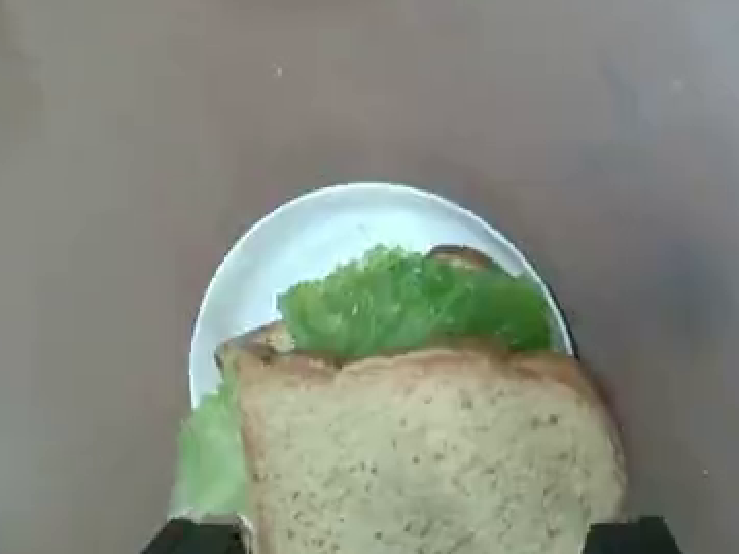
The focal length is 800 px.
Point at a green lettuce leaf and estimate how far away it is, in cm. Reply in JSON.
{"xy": [388, 301], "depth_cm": 32.5}
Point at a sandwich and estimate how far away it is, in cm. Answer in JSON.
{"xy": [418, 462], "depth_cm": 28.5}
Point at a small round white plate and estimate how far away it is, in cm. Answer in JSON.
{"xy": [328, 225], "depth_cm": 35.7}
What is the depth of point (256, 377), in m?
0.29
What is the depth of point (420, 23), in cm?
34.7
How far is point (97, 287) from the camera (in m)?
0.41
